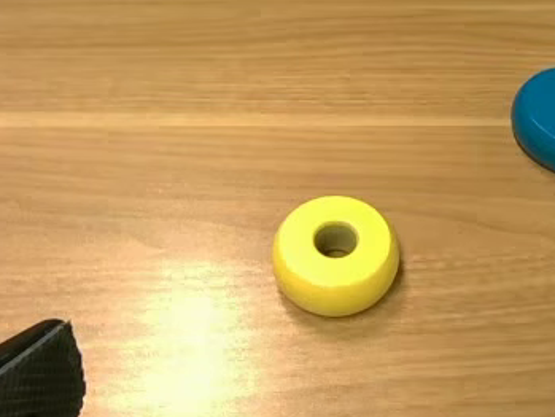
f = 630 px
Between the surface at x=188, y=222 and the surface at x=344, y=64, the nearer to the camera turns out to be the surface at x=188, y=222.
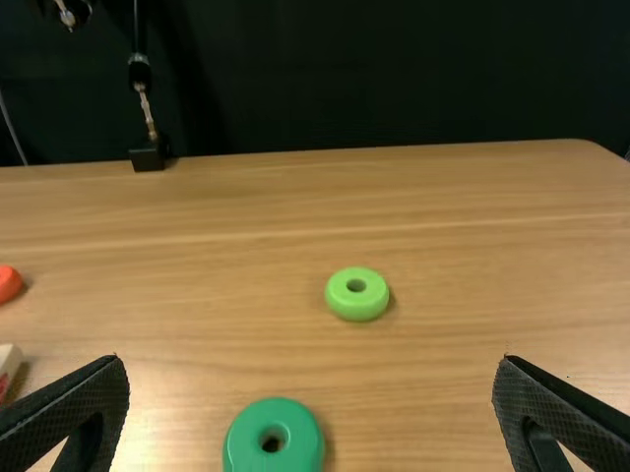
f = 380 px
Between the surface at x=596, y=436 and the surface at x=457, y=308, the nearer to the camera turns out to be the surface at x=596, y=436.
